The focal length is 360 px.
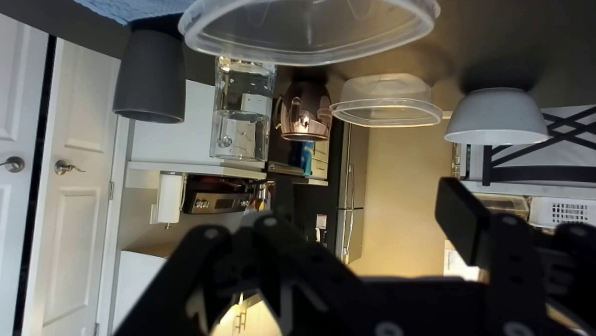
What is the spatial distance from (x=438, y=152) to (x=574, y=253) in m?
3.954

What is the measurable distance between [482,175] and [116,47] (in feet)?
3.929

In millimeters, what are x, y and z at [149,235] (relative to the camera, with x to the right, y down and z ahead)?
(-943, 427, 2340)

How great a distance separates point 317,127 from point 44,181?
1.561 meters

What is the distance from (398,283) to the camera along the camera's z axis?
3.76 inches

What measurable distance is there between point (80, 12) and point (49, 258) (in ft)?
5.584

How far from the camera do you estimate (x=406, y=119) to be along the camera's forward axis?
0.644 meters

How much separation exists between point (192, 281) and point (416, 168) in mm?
4018

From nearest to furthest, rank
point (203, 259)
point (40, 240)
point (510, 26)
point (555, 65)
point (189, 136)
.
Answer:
point (203, 259) → point (510, 26) → point (555, 65) → point (40, 240) → point (189, 136)

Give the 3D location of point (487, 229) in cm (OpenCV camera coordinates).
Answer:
(6.3, 2.0, 12.0)

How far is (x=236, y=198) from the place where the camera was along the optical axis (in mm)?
2987

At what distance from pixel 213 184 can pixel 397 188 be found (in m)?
2.146

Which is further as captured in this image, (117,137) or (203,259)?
(117,137)

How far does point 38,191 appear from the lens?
5.407ft

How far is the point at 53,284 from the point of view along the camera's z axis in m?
1.760

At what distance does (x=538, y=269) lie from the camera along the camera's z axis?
0.298 feet

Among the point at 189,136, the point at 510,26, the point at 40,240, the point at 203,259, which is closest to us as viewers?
the point at 203,259

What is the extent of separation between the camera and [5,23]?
1.484 meters

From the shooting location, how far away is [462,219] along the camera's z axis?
14.0 cm

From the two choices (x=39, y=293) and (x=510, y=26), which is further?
(x=39, y=293)

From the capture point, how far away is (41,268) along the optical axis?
5.529ft

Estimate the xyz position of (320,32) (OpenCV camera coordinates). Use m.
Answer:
(0.025, -0.149, 0.402)

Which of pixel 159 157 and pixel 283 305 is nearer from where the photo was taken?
pixel 283 305
